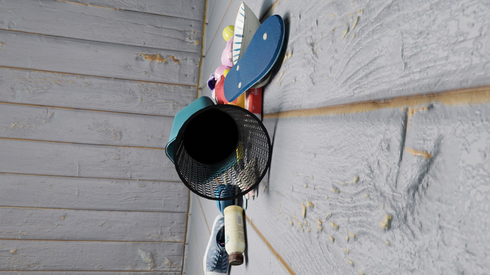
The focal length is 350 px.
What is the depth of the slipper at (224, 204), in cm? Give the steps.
Edge pixels: (220, 184), (223, 215)
Physical size across the view ~ 9.9 cm
Apparent size = sqrt((223 - 220)**2 + (215 - 184)**2) = 31 px
Distance = focal length * physical size / apparent size = 350 * 9.9 / 31 = 111.8 cm
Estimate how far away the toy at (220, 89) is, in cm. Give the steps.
Edge pixels: (229, 68), (229, 104)
Physical size across the view ~ 11.5 cm
Apparent size = 104 - 68 = 36 px
Distance = focal length * physical size / apparent size = 350 * 11.5 / 36 = 111.8 cm
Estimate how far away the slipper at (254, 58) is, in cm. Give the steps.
Edge pixels: (283, 21), (228, 101)
Physical size across the view ~ 24.0 cm
Apparent size = sqrt((283 - 228)**2 + (101 - 21)**2) = 97 px
Distance = focal length * physical size / apparent size = 350 * 24.0 / 97 = 86.6 cm
